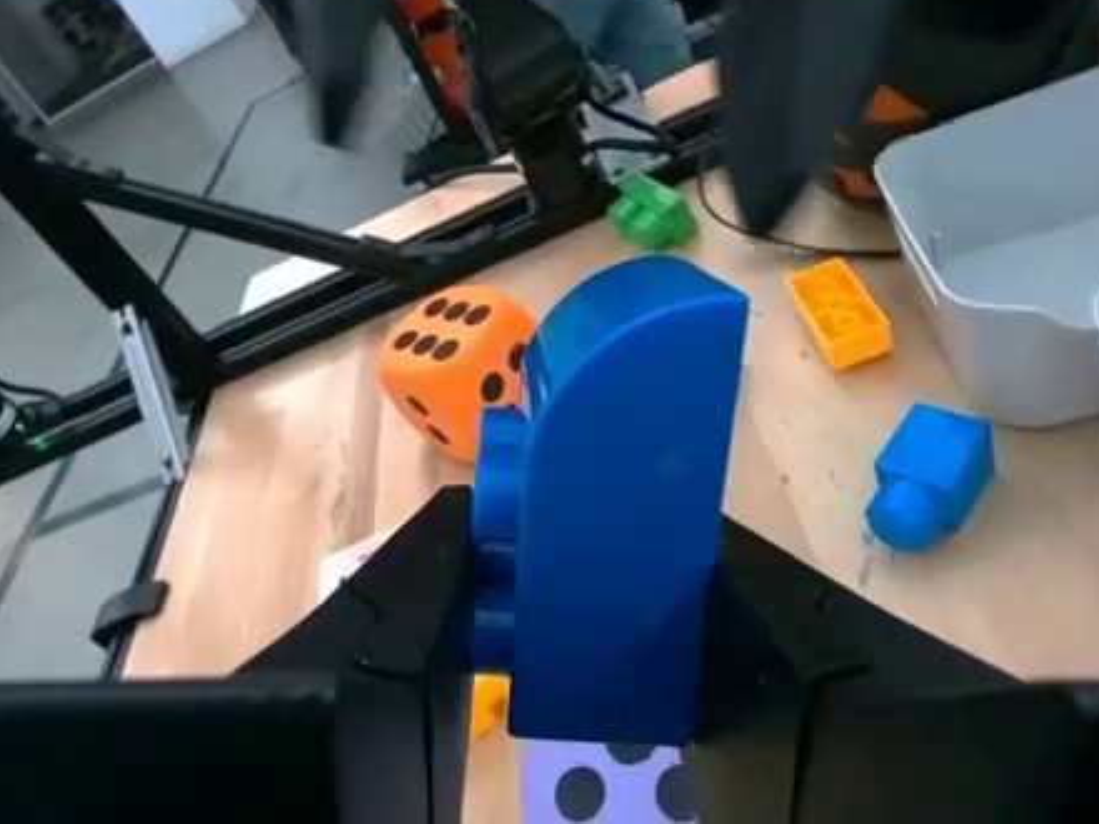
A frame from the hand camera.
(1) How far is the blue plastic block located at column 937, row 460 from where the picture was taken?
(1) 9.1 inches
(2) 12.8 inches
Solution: (2) 12.8 inches
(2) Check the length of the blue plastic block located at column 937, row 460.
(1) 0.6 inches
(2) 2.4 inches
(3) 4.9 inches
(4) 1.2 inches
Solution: (2) 2.4 inches
